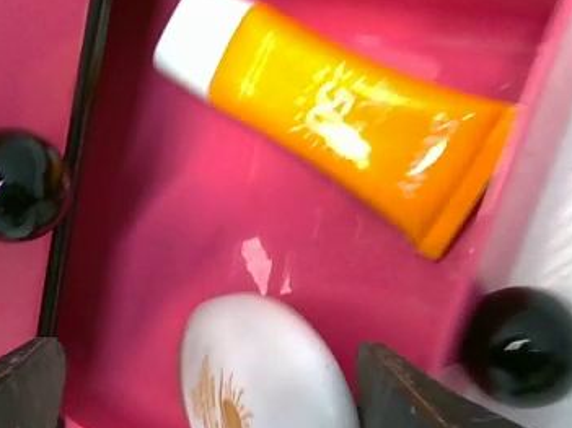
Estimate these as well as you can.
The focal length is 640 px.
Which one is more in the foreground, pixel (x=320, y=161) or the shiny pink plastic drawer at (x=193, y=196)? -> Pixel (x=320, y=161)
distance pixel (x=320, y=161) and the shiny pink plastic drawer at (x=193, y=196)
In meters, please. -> Around 0.061m
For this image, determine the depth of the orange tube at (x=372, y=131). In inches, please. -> Around 7.5in
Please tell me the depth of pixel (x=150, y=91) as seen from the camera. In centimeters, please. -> Around 24.3cm
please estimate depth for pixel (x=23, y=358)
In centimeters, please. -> Around 12.2cm
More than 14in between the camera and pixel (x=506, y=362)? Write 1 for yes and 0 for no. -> 0
